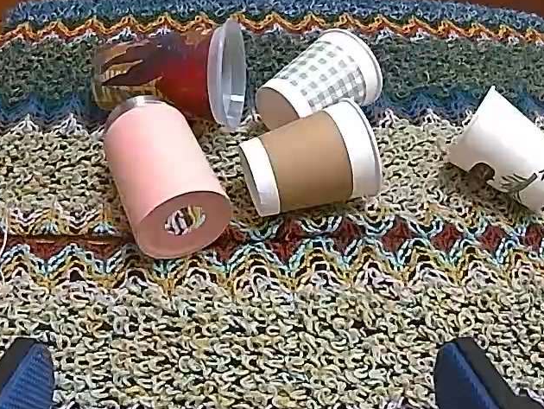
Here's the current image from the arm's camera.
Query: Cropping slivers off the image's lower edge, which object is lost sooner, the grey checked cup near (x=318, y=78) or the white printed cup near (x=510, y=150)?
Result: the white printed cup
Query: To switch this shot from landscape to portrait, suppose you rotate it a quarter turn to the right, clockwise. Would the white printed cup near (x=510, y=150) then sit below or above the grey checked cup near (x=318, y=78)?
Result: below
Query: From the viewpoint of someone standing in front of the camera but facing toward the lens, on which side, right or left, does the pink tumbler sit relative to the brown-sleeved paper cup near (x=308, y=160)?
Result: right
